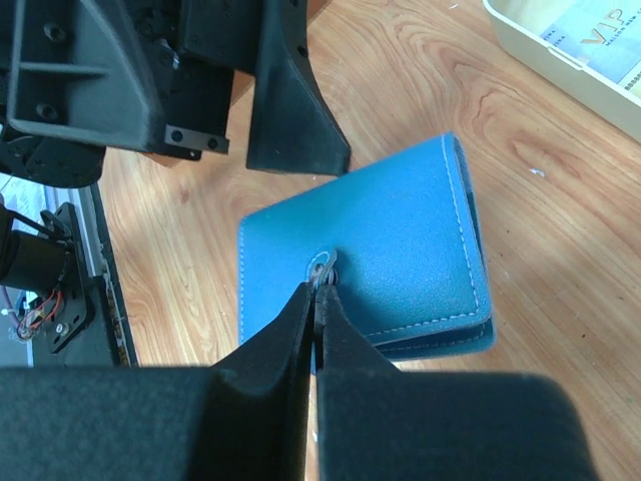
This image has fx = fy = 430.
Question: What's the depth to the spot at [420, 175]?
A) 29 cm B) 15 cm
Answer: B

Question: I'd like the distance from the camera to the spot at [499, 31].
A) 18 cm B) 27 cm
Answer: B

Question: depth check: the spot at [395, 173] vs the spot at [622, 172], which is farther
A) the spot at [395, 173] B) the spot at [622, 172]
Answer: B

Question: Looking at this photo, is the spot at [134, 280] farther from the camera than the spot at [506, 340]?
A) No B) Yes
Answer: B

